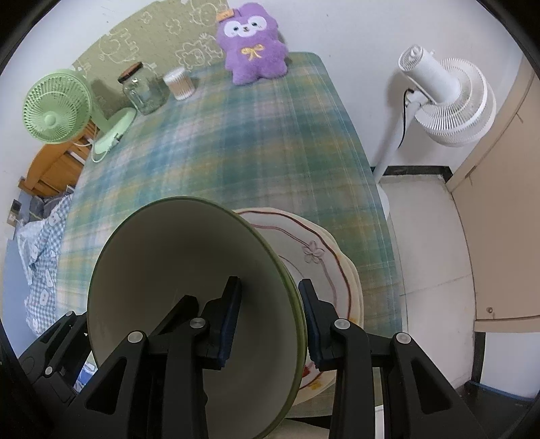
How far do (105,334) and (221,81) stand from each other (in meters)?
0.53

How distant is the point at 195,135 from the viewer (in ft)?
1.11

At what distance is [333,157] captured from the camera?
0.878ft

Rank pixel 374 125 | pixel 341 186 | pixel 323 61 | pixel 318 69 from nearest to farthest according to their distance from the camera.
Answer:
pixel 341 186 < pixel 318 69 < pixel 323 61 < pixel 374 125

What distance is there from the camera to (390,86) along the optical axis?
0.48 meters

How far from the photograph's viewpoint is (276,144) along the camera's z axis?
29.2 cm

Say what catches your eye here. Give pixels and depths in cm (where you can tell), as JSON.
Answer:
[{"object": "white floor fan", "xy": [445, 98]}, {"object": "flower", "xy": [313, 253], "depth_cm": 17.9}]

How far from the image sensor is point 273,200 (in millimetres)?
262

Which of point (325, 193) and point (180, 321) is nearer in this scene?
point (180, 321)

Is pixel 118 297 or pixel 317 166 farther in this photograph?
pixel 317 166

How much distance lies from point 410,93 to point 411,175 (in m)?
0.79

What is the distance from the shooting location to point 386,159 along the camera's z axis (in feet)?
2.02

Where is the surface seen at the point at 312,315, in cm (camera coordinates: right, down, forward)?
(1.8, 3.6, 8.2)

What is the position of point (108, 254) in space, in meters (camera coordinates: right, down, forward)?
(-0.099, 0.014, 0.100)

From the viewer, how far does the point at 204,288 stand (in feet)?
0.41

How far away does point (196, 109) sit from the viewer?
0.37m

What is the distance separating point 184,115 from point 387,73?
2.009ft

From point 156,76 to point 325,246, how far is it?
65.0 centimetres
